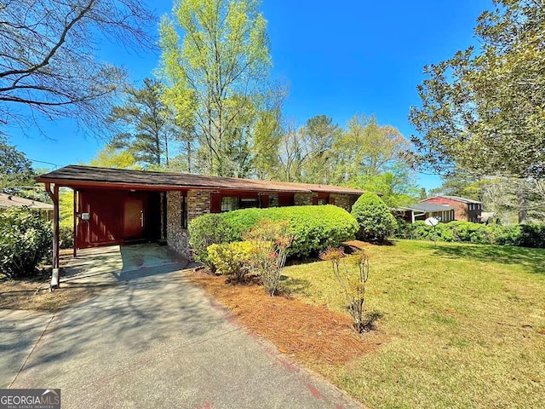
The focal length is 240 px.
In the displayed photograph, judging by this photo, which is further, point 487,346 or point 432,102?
point 432,102

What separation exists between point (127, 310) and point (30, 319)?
1459 millimetres

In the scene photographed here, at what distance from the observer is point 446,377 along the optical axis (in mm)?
2488

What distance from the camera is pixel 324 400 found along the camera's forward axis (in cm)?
220

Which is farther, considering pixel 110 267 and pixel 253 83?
pixel 253 83

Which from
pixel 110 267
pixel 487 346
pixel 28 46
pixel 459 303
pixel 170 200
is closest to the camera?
pixel 487 346

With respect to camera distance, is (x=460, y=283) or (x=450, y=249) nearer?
(x=460, y=283)

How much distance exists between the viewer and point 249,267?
18.3 feet

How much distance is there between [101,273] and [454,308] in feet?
26.8

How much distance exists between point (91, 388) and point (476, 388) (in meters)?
3.72

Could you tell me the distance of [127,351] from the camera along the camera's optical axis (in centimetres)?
303

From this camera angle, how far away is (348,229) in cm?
879

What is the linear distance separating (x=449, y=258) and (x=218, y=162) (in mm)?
13858

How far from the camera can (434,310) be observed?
4238 millimetres

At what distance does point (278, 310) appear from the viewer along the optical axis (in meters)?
4.12

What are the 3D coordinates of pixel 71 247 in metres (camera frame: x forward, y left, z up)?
(10.40, 8.55, -1.83)

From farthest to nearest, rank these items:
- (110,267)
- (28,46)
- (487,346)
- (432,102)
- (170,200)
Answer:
(170,200) > (432,102) > (110,267) > (28,46) > (487,346)

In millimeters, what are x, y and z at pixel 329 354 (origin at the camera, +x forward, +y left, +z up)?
(2877, -668, -1764)

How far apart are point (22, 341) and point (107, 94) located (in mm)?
6240

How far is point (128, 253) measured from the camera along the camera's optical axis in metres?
9.09

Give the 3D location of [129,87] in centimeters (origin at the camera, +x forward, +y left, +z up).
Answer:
(752, 440, 361)

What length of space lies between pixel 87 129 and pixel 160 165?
13.4 meters

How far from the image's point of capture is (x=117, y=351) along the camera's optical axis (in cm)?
304
